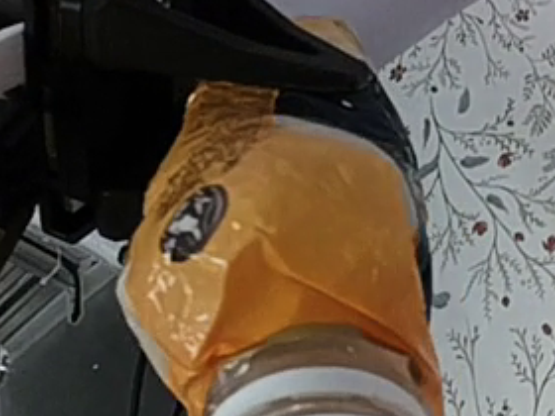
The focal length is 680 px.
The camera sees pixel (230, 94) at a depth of 7.1 inches.
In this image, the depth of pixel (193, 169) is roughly 4.4 inches.
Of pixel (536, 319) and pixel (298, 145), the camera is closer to pixel (298, 145).
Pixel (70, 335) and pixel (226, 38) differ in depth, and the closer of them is pixel (226, 38).
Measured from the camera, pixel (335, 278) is 3.4 inches away.
